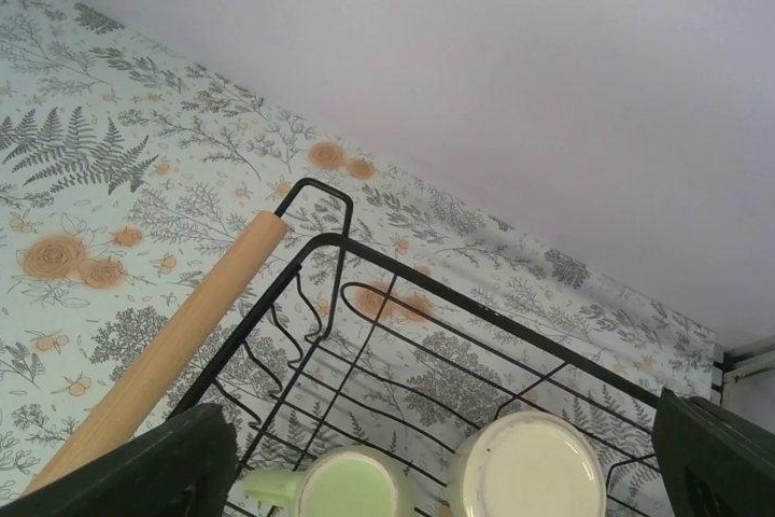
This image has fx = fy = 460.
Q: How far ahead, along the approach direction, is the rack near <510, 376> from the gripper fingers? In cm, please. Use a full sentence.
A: Along the tool axis, the rack near <510, 376> sits beyond the tool tip by 29.5 centimetres.
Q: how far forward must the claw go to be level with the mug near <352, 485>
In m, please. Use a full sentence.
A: In the gripper's forward direction, the gap from the tips to the mug near <352, 485> measures 0.109 metres.
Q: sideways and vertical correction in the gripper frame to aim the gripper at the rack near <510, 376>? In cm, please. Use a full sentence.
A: Aligning the claw with the rack near <510, 376> in the gripper frame takes 5.6 centimetres to the right and 22.6 centimetres down.
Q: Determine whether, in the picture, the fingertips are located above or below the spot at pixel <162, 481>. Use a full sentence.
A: In the picture, the fingertips are above the spot at pixel <162, 481>.
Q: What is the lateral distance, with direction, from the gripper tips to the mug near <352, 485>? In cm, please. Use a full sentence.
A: Compared with the fingertips, the mug near <352, 485> sits off to the side by 5.7 centimetres to the left.
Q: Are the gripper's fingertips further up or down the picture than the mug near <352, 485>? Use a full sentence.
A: In the picture, the gripper's fingertips appear further up.
